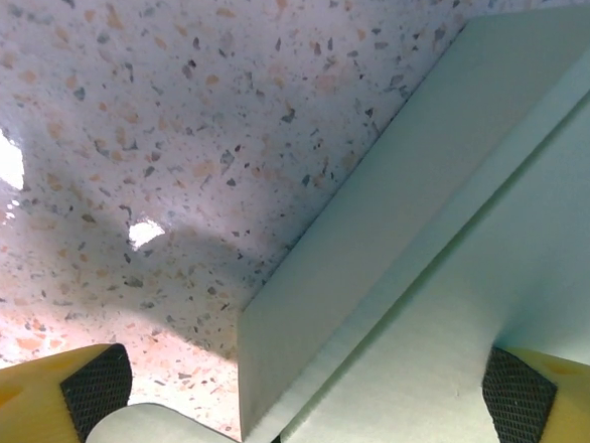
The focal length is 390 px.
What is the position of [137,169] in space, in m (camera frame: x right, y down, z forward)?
(-0.036, -0.012, 0.090)

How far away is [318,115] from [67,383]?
76 mm

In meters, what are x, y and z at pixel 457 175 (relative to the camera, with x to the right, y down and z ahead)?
(0.028, -0.008, 0.067)

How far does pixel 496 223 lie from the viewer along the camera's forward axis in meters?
0.07

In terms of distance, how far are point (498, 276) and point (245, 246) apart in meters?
0.06

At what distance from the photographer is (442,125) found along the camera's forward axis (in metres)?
0.08

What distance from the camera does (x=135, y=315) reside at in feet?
0.35

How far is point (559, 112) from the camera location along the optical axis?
0.06 m

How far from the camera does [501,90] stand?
0.07m

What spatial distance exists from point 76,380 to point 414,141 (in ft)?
0.27

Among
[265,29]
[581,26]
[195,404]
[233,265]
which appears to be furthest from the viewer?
[195,404]

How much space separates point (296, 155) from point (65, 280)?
0.07 metres

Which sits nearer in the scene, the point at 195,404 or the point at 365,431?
the point at 365,431

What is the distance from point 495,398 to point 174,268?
8.4cm

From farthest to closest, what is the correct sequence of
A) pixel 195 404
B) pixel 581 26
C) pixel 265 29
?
pixel 195 404 → pixel 265 29 → pixel 581 26

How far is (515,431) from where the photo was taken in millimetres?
79

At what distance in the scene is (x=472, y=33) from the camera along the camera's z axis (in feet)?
0.29

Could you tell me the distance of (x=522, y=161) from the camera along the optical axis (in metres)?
0.07

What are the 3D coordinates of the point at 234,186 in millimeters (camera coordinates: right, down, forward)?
(-15, -9, 97)

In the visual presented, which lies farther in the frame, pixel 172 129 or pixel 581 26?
pixel 172 129

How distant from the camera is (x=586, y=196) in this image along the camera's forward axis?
70 millimetres

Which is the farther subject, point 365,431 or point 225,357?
point 225,357

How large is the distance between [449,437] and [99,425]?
85 millimetres
